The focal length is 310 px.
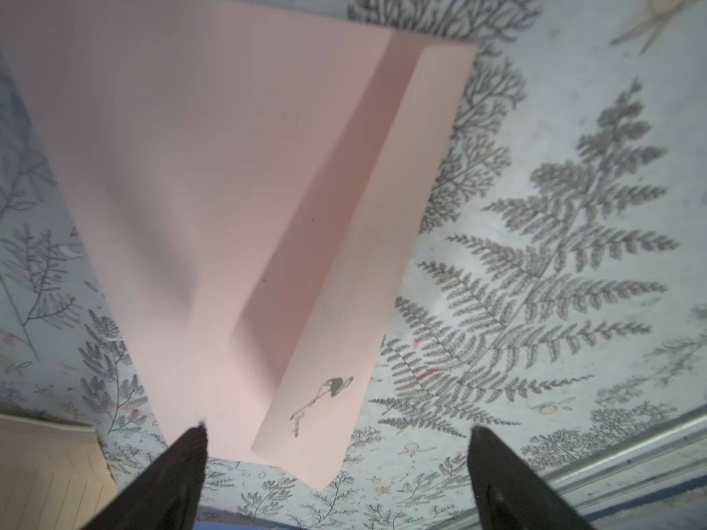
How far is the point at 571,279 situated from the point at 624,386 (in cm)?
7.3

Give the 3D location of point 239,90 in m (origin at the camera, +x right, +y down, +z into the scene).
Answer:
(-0.029, -0.040, 0.076)

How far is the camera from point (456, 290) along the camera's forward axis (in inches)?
4.41

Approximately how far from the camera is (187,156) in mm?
85

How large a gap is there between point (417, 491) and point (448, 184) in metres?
0.213

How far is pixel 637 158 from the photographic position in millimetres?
85

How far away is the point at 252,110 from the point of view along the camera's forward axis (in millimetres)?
78

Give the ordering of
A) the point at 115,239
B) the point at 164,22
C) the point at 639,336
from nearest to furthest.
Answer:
the point at 164,22, the point at 115,239, the point at 639,336

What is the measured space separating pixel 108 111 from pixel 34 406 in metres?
0.187

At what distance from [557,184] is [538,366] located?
80 millimetres

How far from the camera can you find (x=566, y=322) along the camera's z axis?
12.0 cm

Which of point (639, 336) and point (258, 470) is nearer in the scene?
point (639, 336)

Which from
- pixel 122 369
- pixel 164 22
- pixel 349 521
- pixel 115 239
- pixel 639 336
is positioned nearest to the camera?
pixel 164 22

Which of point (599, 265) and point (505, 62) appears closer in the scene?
point (505, 62)

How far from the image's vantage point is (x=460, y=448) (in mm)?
180

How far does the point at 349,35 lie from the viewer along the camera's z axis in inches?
2.72

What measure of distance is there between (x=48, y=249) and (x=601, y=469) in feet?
0.960

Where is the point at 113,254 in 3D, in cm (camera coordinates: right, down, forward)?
(-8.6, -0.3, 10.5)

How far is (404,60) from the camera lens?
72 millimetres

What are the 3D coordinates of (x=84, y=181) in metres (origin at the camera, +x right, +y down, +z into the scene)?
(-0.082, -0.024, 0.090)

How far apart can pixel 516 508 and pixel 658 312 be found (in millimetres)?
91

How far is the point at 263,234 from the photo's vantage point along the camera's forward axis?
0.325ft

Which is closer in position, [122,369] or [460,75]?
[460,75]
